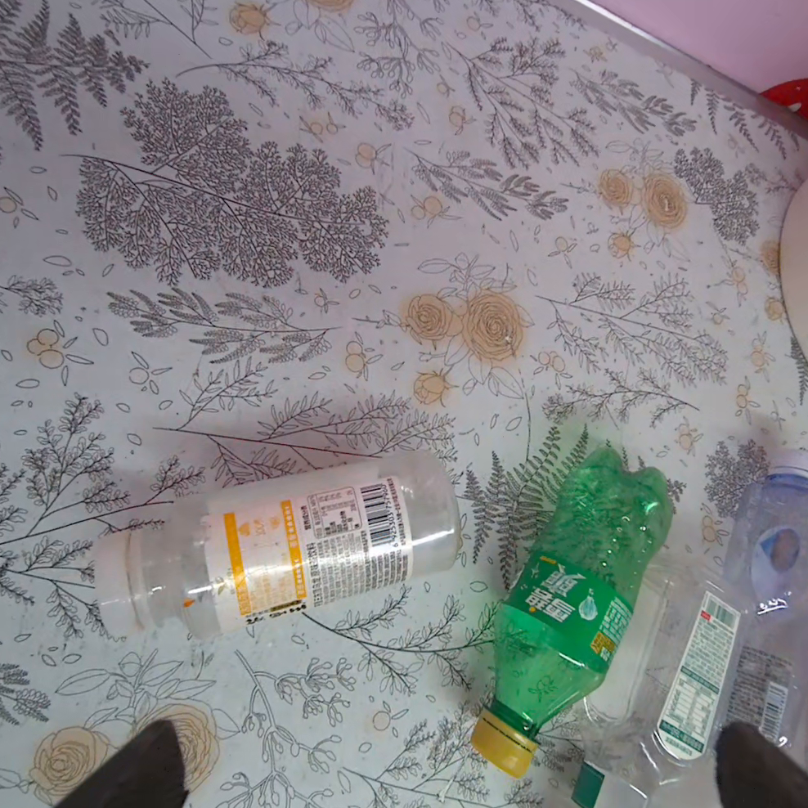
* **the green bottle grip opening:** 5.6 cm
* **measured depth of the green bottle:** 26.5 cm
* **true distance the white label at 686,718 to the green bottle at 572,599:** 8.5 cm
